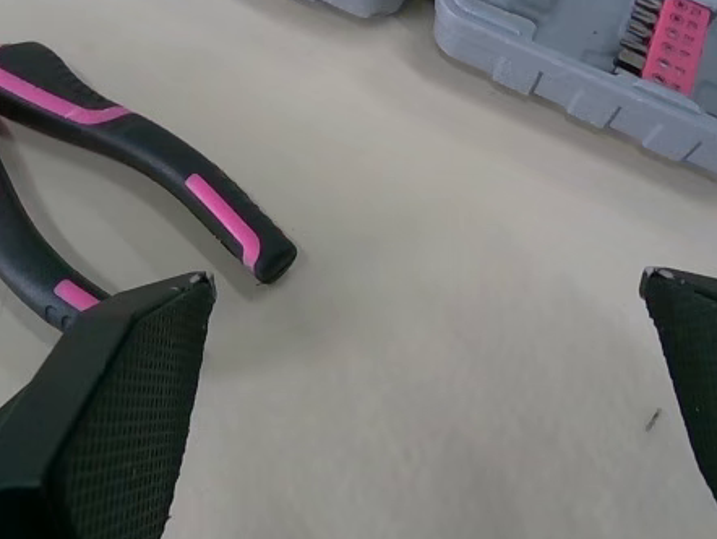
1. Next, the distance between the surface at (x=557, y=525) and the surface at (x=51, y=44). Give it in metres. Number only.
0.201
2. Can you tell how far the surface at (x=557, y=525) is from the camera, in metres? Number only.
0.147
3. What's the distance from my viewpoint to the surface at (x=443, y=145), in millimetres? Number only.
194
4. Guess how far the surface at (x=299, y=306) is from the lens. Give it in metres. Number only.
0.169
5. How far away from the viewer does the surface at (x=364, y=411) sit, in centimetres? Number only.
15.8
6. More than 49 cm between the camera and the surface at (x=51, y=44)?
no
